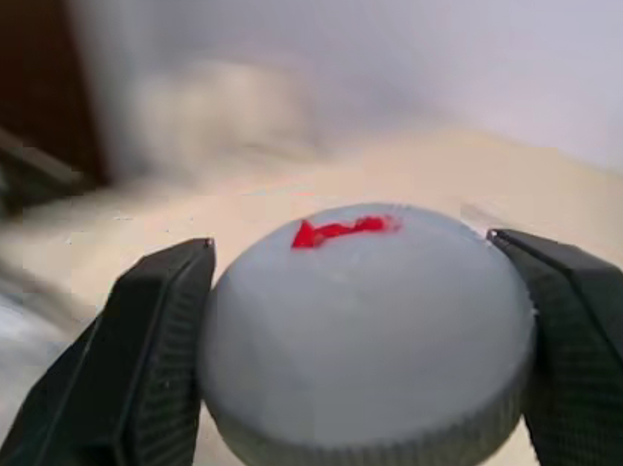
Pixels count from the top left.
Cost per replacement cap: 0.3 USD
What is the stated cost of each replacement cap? The stated cost of each replacement cap is 0.3 USD.
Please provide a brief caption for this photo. Gripper holding a round grey lid-like object
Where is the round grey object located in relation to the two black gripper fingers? Between the two fingers
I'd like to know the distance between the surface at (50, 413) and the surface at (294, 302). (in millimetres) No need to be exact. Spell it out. Thirty-four millimetres
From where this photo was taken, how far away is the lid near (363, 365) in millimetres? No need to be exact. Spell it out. Seventy-four millimetres
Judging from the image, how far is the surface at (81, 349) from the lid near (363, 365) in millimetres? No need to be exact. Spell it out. Thirty-three millimetres
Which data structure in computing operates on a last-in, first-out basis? A stack
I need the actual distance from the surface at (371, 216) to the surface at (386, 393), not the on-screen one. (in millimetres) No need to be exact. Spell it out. Thirty-three millimetres
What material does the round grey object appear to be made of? The round grey object appears to be made of plastic.
